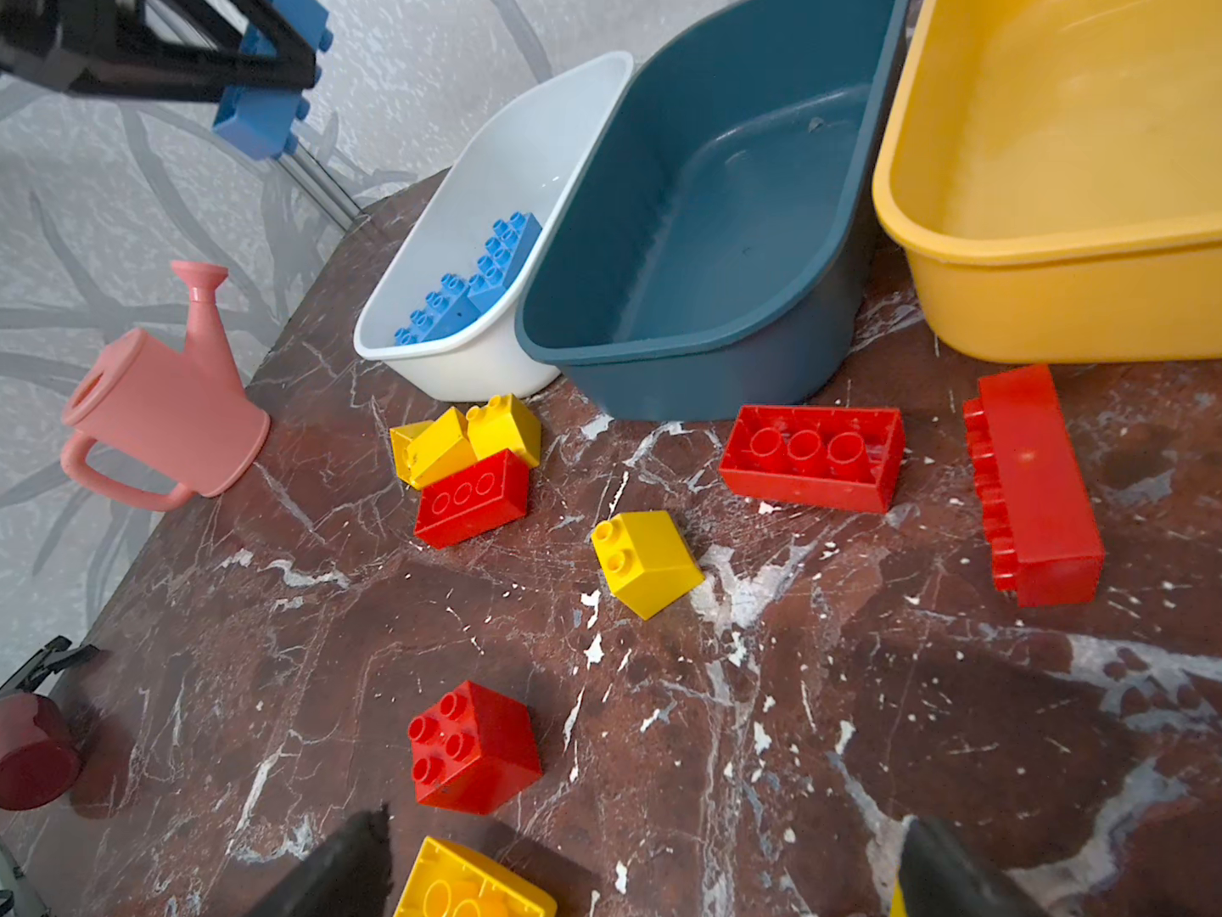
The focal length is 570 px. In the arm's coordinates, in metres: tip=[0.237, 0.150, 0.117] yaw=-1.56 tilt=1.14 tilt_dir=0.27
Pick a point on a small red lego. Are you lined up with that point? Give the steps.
Small red lego: at (473, 733)
Where the gripper would land, going straight down: (817, 888)
Offset right in the image ≈ -0.111 m
Offset up in the image ≈ 0.046 m
Image right, in the arm's axes = (cos(yaw), sin(yaw)) = (cos(-1.56), sin(-1.56)) = (0.011, -1.000)
Image up, in the arm's axes = (-sin(yaw), cos(yaw)) = (1.000, 0.011)
Move = offset right × image right + offset up × image up = -0.111 × (0.011, -1.000) + 0.046 × (1.000, 0.011) = (0.045, 0.112) m
Goal = tip + move = (0.237, 0.150) + (0.045, 0.112) = (0.282, 0.262) m
Length of the move = √(0.045² + 0.112²) = 0.121 m
Lined up (within 0.02 m)? 0.121 ≥ 0.02, so no
